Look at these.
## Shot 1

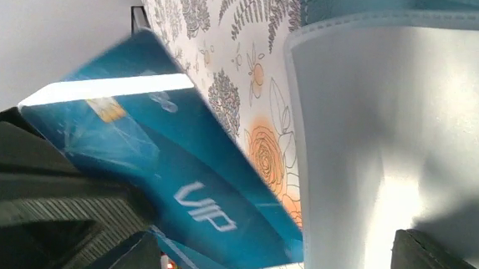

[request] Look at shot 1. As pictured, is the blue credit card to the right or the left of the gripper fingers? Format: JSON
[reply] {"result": "left"}
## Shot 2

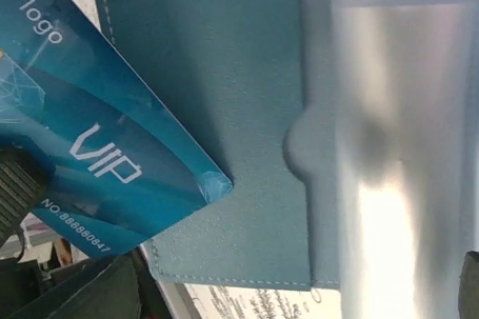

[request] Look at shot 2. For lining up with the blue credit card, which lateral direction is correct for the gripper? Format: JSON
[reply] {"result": "left"}
